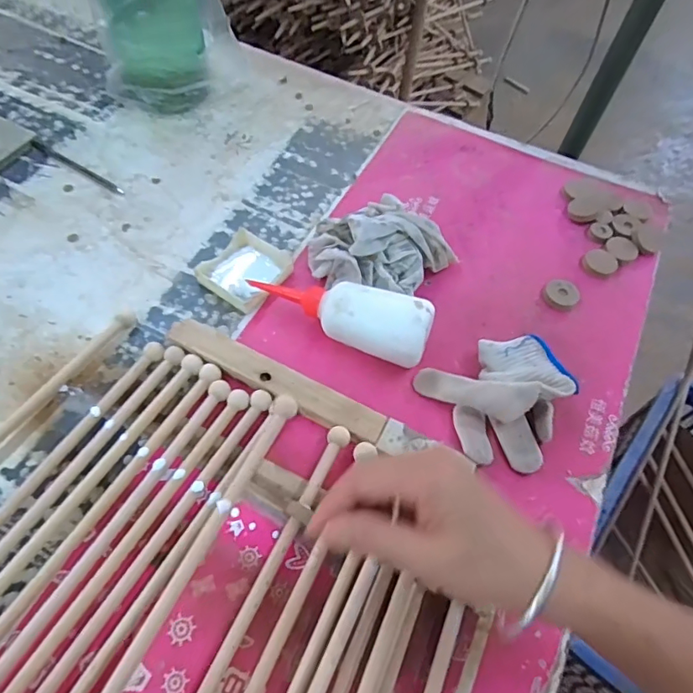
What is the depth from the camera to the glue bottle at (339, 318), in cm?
49.5
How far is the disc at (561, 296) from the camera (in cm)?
55.4
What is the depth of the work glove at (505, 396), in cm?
46.3
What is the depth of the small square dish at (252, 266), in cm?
54.2
